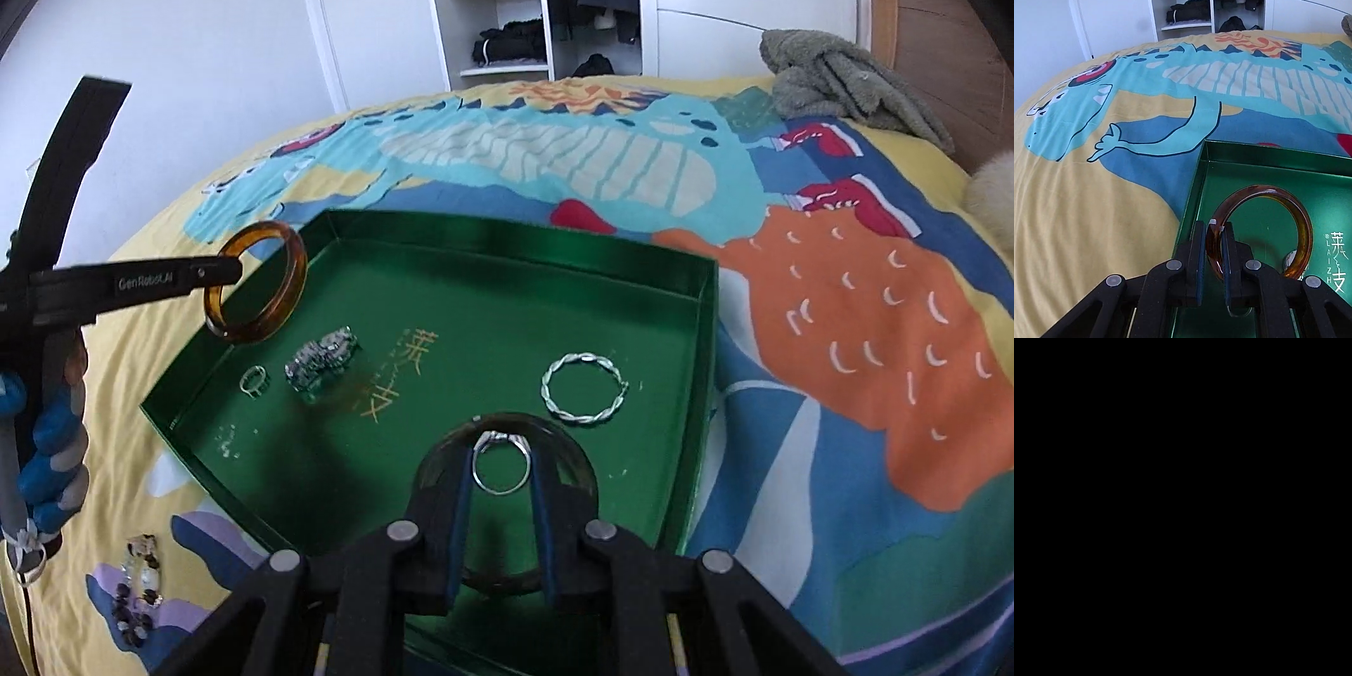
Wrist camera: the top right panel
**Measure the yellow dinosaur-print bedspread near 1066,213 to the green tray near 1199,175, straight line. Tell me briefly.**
6.9 in or so.

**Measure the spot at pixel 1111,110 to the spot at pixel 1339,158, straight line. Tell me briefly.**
14.6 in or so.

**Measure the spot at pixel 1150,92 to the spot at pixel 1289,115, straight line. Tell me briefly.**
10.1 in or so.

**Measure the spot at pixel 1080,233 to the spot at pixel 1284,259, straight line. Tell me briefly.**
8.5 in or so.

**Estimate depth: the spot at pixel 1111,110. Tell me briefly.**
Close to 13.6 in.

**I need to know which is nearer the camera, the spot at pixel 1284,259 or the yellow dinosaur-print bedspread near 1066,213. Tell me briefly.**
It looks like the spot at pixel 1284,259 is nearer.

